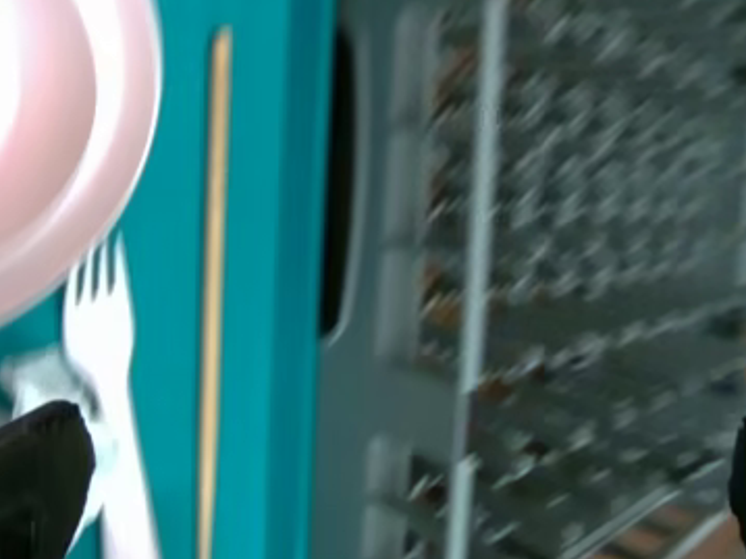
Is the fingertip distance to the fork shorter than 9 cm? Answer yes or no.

no

